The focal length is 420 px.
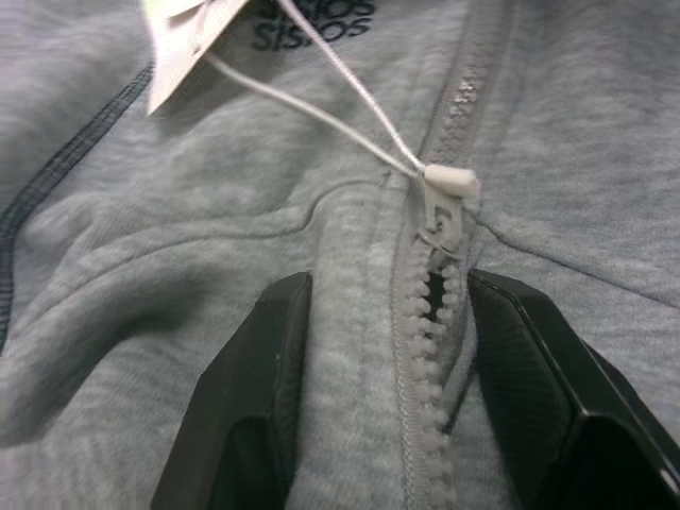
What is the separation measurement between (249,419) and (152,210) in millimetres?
65

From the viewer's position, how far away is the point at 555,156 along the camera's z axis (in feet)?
0.349

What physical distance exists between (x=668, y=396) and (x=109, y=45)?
181 millimetres

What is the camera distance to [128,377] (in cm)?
8.7

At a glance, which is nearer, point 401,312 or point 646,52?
point 401,312

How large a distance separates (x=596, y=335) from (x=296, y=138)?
0.289ft

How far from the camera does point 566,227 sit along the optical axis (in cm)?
10.1

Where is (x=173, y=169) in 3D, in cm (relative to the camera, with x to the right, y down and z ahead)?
(-4.4, -2.3, 11.1)

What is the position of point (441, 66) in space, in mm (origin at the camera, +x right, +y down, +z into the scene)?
(28, -52, 113)

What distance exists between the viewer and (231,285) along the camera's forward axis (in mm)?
99

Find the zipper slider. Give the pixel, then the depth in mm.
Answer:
[444,202], 100 mm

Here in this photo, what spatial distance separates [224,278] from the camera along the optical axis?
0.323 feet

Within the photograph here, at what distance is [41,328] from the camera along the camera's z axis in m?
0.086

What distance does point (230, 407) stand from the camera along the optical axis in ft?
0.204

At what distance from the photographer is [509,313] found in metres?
0.078

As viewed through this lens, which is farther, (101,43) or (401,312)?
(101,43)

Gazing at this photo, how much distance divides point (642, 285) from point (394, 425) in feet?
0.215
